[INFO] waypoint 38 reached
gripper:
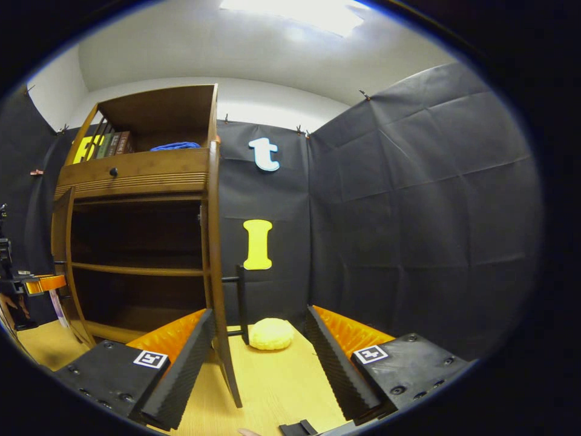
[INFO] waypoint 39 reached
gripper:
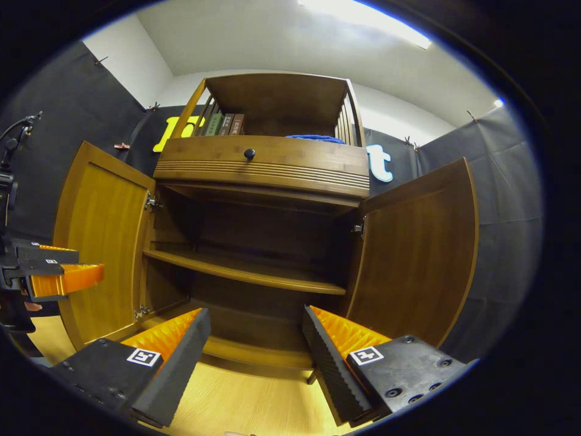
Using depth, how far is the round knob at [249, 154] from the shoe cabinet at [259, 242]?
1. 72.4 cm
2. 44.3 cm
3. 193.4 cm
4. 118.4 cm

2

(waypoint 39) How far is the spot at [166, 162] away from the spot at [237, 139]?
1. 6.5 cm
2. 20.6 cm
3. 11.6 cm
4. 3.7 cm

2

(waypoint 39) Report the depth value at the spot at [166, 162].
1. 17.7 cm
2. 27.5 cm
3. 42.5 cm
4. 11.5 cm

3

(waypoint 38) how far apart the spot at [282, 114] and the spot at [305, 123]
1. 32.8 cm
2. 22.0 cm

2

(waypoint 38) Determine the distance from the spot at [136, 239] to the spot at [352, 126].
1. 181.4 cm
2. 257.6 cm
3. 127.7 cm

3

